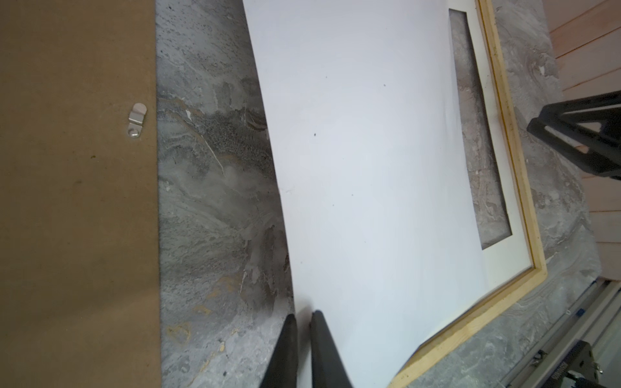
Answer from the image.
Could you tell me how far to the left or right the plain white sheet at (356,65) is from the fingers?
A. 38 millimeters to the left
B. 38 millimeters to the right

B

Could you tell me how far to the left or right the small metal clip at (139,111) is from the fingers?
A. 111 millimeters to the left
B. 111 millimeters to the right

A

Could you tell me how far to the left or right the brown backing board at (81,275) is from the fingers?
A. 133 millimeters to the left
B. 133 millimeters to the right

A

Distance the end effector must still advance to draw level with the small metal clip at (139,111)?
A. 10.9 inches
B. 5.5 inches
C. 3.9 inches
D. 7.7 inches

C

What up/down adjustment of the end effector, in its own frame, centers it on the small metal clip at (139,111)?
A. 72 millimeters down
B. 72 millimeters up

B

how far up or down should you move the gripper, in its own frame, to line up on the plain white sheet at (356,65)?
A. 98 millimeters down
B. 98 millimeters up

B

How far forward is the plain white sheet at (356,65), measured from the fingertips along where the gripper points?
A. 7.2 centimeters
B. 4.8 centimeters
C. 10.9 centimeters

C

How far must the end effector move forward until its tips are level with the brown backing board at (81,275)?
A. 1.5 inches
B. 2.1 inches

A

